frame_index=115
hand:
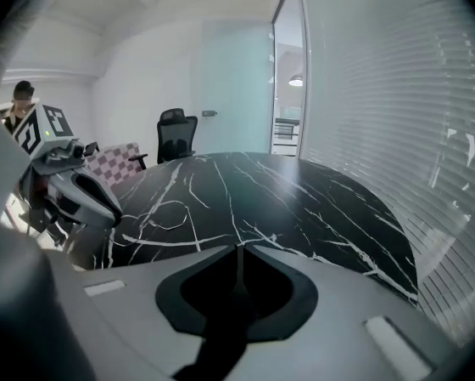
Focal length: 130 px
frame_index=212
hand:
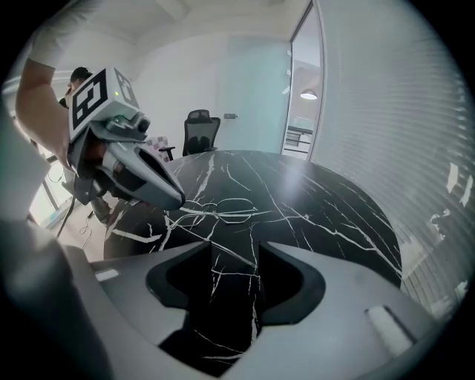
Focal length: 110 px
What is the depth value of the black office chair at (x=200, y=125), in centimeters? 135 cm
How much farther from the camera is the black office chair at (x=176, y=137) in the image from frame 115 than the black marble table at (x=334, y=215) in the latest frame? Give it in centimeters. 116 cm
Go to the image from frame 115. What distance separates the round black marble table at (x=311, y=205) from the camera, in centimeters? 24 cm
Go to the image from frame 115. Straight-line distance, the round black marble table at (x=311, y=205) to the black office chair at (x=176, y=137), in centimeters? 154 cm
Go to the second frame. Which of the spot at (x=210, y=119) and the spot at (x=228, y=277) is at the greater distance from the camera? The spot at (x=210, y=119)
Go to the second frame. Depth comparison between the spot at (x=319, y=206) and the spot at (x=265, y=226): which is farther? The spot at (x=319, y=206)
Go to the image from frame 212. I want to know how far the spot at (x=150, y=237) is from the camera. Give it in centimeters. 13 cm
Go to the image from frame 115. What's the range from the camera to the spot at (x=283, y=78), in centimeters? 216 cm
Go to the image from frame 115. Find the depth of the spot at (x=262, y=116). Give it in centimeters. 148 cm
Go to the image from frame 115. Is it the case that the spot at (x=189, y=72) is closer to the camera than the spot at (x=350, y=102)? No
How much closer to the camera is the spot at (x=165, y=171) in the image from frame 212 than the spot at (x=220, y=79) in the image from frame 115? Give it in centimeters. 113 cm
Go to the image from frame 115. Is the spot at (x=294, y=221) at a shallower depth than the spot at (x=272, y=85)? Yes
